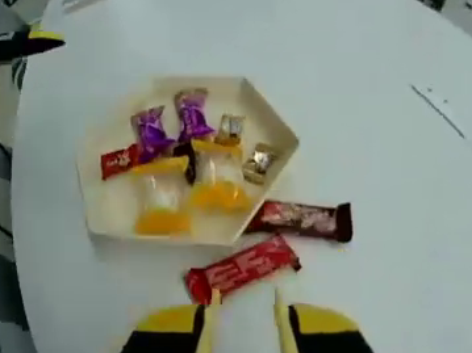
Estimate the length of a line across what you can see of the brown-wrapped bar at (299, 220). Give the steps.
True span ≈ 8.5 cm
Edges: (252, 219), (352, 223)
Span in the image = √((352 - 252)² + (223 - 219)²) = 100 px
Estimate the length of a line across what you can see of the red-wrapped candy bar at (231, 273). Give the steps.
True span ≈ 8.7 cm
Edges: (188, 290), (293, 250)
Span in the image = √((293 - 188)² + (290 - 250)²) = 112 px
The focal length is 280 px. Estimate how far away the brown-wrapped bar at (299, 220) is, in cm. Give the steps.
Distance = focal length × true span / span in the image = 280 × 8.5 / 100 = 23.8 cm
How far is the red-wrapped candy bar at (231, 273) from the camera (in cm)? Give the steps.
Distance = focal length × true span / span in the image = 280 × 8.7 / 112 = 21.8 cm
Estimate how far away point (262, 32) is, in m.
0.426
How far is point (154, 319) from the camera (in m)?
0.086
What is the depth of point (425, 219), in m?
0.240
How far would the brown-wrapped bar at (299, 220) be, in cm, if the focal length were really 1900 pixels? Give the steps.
Distance = focal length × true span / span in the image = 1900 × 8.5 / 100 = 161.5 cm
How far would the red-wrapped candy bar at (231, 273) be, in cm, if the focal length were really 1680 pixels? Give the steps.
Distance = focal length × true span / span in the image = 1680 × 8.7 / 112 = 130.5 cm
